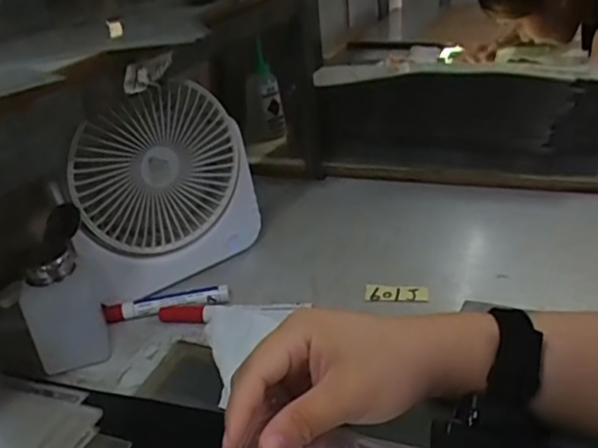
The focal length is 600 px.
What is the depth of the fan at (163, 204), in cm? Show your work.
Endpoints: (73, 239), (248, 162)
Real span: about 17.9 cm
Span in the image = sqrt((248 - 73)^2 + (239 - 162)^2) = 191 px
Depth = focal length * real span / span in the image = 600 * 17.9 / 191 = 56.2 cm
